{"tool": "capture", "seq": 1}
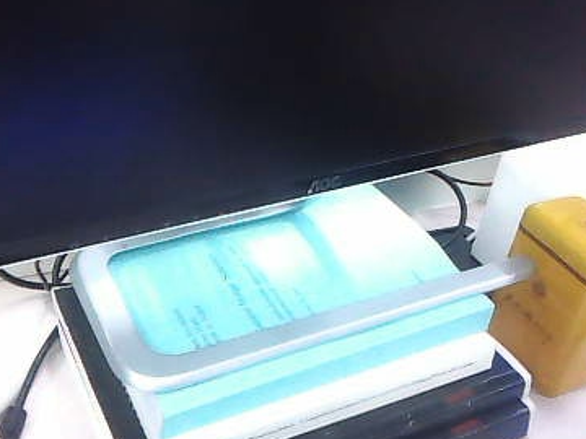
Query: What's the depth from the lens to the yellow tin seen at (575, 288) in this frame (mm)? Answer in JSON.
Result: {"answer_mm": 554}
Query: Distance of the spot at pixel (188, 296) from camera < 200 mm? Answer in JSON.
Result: {"answer": false}
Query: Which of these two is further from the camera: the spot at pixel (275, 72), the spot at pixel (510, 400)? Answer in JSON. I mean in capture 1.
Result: {"answer": "spot at pixel (510, 400)"}
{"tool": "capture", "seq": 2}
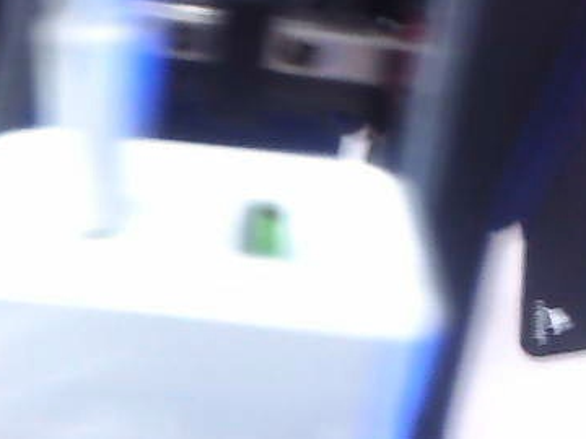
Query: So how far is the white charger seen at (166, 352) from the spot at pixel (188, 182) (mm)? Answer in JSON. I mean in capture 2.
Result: {"answer_mm": 18}
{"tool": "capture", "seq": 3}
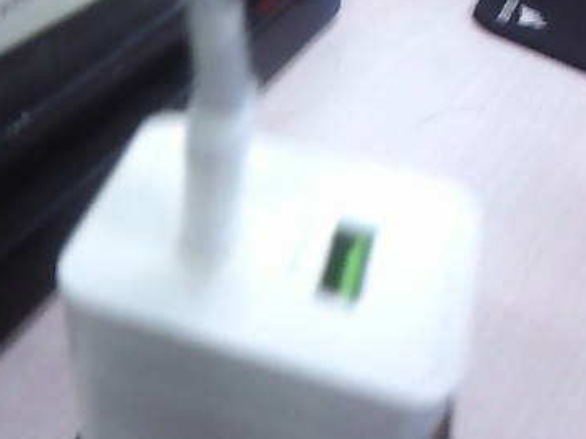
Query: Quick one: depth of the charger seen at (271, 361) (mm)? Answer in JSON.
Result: {"answer_mm": 74}
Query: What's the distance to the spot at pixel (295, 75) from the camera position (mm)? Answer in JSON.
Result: {"answer_mm": 284}
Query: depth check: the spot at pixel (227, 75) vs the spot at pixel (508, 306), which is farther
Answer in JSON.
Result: {"answer": "spot at pixel (508, 306)"}
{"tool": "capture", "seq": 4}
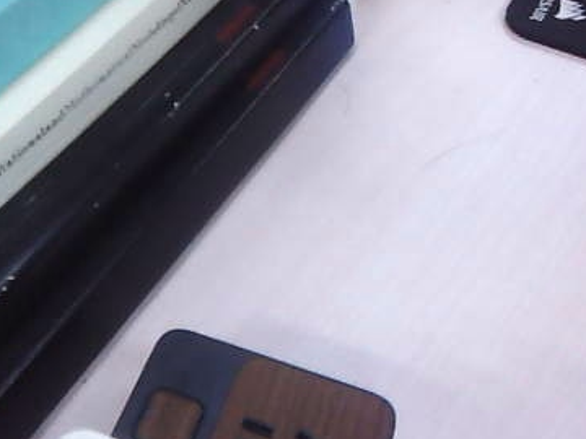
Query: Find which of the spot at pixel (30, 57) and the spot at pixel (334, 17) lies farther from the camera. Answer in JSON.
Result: {"answer": "spot at pixel (334, 17)"}
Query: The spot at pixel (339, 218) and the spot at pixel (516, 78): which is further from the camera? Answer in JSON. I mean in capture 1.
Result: {"answer": "spot at pixel (339, 218)"}
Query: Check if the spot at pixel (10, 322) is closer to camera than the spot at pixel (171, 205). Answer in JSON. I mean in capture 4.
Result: {"answer": true}
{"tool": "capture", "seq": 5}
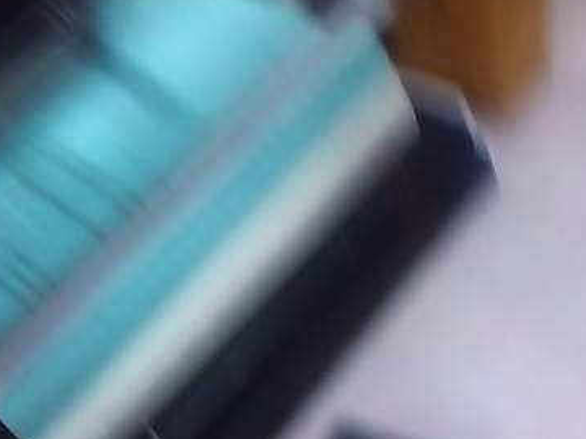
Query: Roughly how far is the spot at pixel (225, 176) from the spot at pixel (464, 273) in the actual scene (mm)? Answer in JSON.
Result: {"answer_mm": 146}
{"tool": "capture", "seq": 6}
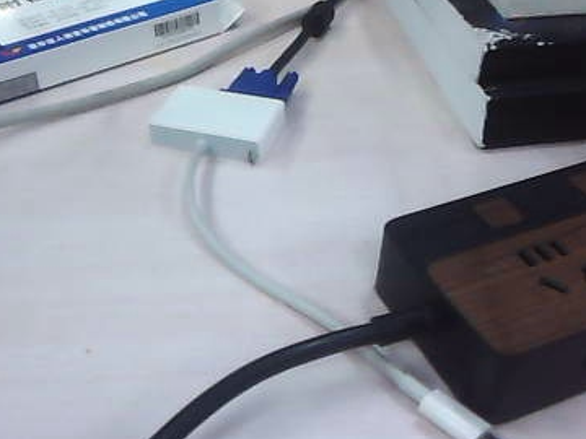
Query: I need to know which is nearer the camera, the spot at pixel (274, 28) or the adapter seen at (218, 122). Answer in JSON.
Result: {"answer": "adapter seen at (218, 122)"}
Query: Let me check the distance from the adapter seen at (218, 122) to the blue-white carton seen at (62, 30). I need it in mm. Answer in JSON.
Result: {"answer_mm": 131}
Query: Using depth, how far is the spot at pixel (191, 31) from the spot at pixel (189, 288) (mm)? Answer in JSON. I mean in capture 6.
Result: {"answer_mm": 211}
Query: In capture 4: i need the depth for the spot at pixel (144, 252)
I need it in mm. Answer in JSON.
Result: {"answer_mm": 242}
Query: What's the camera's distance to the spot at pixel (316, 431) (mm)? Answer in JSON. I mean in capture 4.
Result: {"answer_mm": 198}
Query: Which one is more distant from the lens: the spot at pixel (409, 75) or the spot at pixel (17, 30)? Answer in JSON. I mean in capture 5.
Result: {"answer": "spot at pixel (409, 75)"}
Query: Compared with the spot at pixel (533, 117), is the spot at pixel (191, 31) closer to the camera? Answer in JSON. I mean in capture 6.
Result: {"answer": false}
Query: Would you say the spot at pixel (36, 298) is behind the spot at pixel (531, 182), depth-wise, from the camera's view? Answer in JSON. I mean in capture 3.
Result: {"answer": false}
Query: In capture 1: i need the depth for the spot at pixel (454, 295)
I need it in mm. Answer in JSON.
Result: {"answer_mm": 532}
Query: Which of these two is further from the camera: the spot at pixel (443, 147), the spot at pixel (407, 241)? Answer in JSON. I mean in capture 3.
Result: {"answer": "spot at pixel (443, 147)"}
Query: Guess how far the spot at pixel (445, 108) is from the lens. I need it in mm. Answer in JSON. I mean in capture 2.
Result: {"answer_mm": 84}
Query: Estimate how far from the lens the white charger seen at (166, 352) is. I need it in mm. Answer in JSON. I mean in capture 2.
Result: {"answer_mm": 61}
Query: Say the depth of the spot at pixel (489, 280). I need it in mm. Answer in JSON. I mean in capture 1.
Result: {"answer_mm": 552}
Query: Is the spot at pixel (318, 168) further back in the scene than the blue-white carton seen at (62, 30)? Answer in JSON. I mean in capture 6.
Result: {"answer": false}
